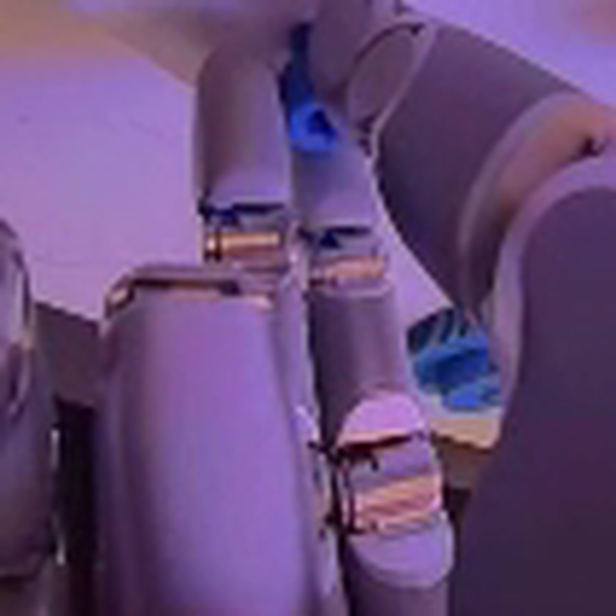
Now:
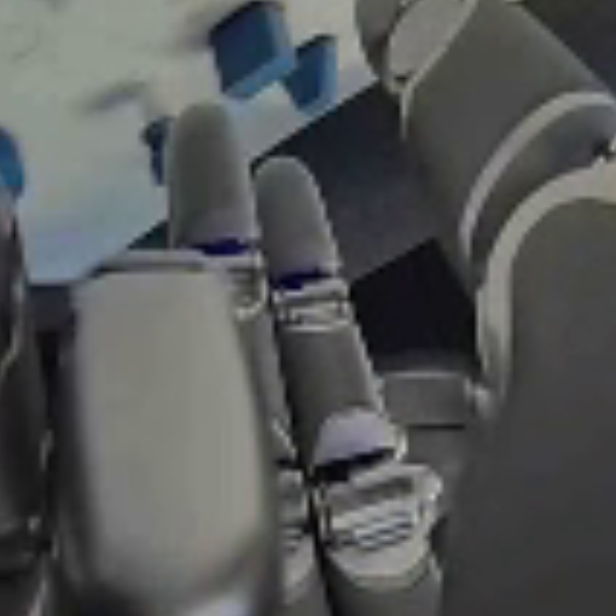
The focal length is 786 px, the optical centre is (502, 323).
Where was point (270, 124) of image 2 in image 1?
out of view
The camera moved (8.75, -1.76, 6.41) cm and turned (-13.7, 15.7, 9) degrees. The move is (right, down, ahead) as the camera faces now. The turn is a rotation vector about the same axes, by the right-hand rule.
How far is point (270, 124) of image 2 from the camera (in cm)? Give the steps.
Same point in image 1: out of view, so can't triangulate
Depth ≈ 30.4 cm
